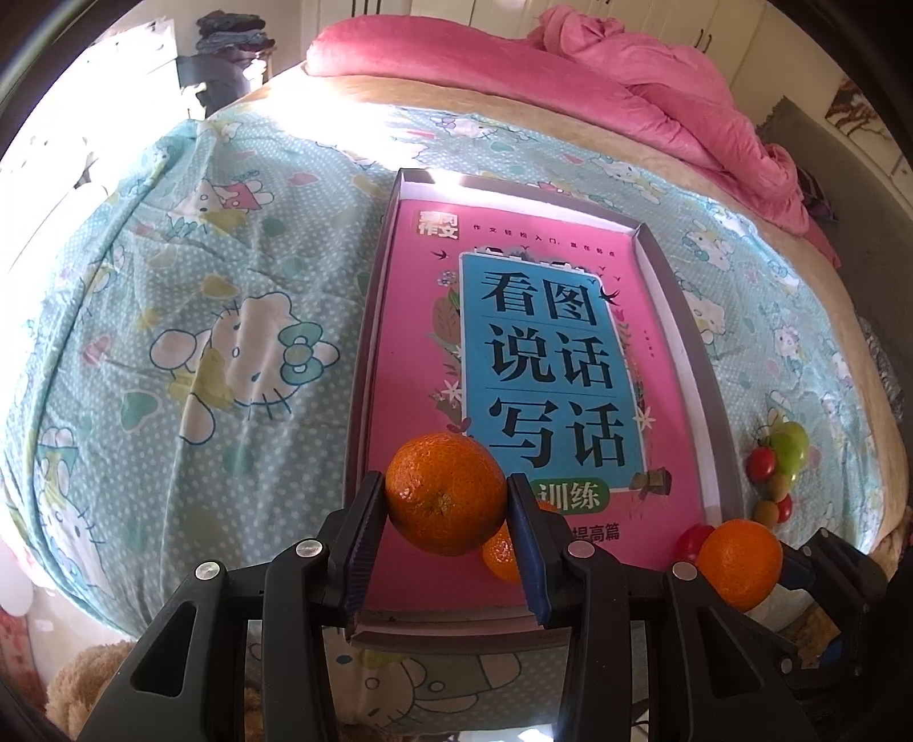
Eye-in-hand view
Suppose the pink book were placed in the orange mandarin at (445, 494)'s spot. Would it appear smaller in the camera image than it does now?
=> No
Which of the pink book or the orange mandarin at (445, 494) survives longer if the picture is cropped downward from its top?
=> The orange mandarin
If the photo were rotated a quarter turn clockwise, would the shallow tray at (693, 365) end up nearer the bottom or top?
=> Bottom
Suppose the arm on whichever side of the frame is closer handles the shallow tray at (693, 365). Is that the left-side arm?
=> No
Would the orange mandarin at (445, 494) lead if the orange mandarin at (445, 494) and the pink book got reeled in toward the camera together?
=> Yes
